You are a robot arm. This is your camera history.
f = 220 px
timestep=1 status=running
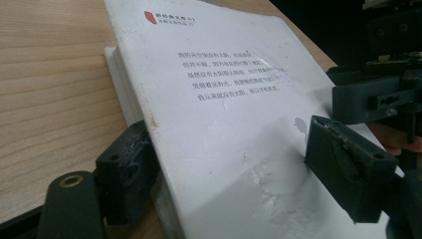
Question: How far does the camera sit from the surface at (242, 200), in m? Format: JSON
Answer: {"estimate_m": 0.080}

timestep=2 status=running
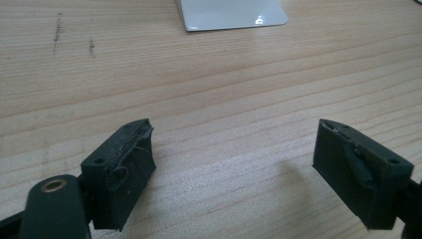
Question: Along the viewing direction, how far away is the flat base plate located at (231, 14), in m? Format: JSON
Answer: {"estimate_m": 0.166}

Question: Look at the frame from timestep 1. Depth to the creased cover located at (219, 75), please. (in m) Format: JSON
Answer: {"estimate_m": 0.113}

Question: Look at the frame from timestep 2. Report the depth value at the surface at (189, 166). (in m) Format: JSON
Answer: {"estimate_m": 0.108}

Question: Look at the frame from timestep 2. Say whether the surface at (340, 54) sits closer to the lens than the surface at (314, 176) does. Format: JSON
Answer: {"estimate": false}

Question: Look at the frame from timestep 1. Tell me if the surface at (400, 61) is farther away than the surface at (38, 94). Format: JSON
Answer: {"estimate": true}

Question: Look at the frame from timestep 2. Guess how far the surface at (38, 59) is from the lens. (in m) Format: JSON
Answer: {"estimate_m": 0.129}

